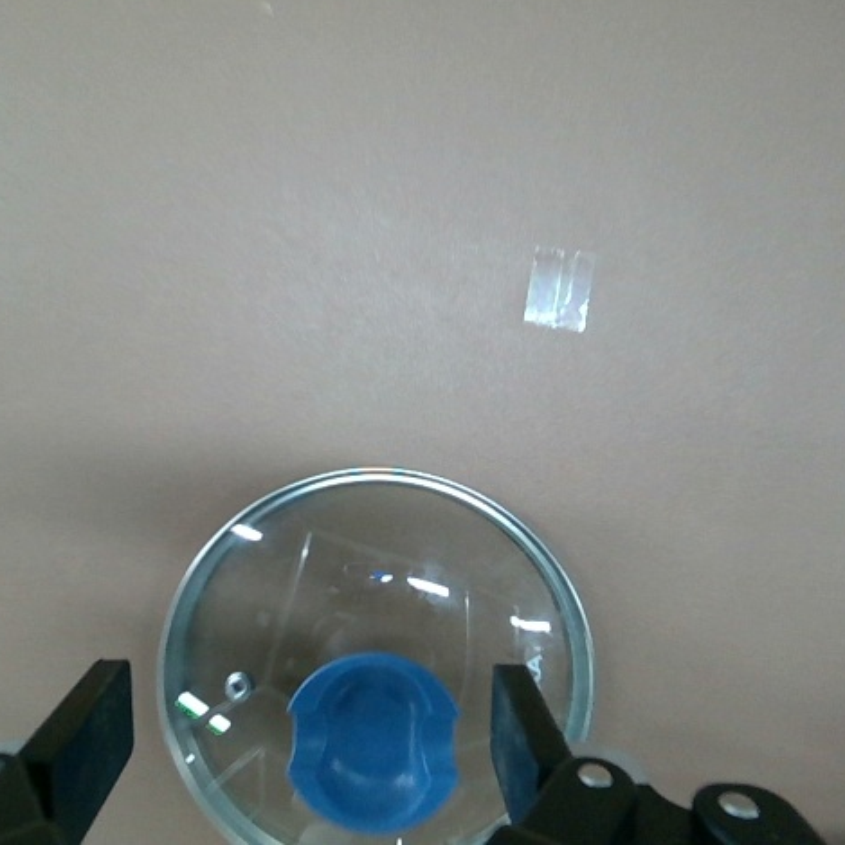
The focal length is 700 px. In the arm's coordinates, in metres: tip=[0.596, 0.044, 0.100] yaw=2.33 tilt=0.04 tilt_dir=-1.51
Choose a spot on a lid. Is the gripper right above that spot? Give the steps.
Lid: pixel (341, 624)
Spot straight below the gripper: (339, 560)
Error right in the picture ~ 0.001 m
Error up in the picture ~ -0.025 m
Picture right, in the arm's axes = (cos(yaw), sin(yaw)) = (cos(2.33), sin(2.33)) = (-0.688, 0.725)
Picture up, in the arm's axes = (-sin(yaw), cos(yaw)) = (-0.725, -0.688)
Move = error right * picture right + error up * picture up = 0.001 * (-0.688, 0.725) + (-0.025) * (-0.725, -0.688) = (0.017, 0.018) m
Goal = tip + move = (0.596, 0.044) + (0.017, 0.018) = (0.613, 0.062) m
Length of the move = sqrt(0.017**2 + 0.018**2) = 0.025 m
Lined up (within 0.02 m)? 0.025 >= 0.02, so no
